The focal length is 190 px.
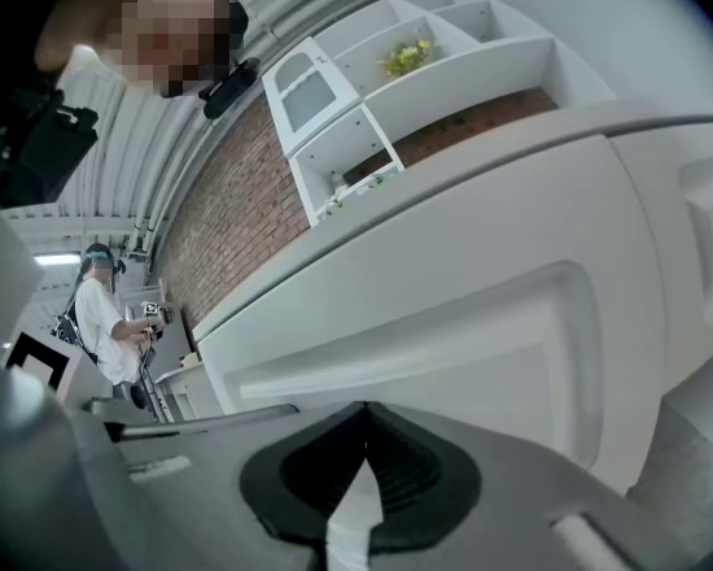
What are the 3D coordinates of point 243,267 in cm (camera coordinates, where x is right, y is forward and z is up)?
(-73.8, 119.1, 12.2)

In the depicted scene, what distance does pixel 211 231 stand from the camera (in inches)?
53.75

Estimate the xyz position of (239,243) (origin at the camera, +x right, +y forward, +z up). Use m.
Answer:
(-0.775, 1.198, 0.287)

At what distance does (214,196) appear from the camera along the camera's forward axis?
134.0cm

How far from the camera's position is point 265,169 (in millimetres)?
1070

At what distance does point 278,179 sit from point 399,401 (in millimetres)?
1237

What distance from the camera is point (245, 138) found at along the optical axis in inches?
45.91

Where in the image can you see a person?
(101,318)

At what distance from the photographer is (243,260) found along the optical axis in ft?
3.89

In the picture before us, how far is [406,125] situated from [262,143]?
3.250 feet

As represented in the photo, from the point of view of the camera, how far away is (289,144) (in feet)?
1.85

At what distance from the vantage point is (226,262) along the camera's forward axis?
1281 mm

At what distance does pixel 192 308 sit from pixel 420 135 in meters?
2.26

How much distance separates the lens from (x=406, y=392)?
3.61 inches

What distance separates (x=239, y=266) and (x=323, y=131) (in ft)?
3.35
